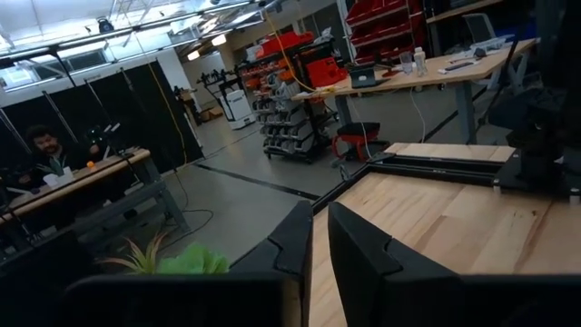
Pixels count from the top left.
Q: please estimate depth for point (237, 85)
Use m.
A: 5.40
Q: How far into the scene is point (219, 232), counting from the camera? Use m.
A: 2.63
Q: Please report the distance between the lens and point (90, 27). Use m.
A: 4.37
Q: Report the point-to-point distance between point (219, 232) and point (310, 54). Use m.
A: 1.94
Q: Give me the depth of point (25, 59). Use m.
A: 3.77
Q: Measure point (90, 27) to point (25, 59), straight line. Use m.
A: 1.01
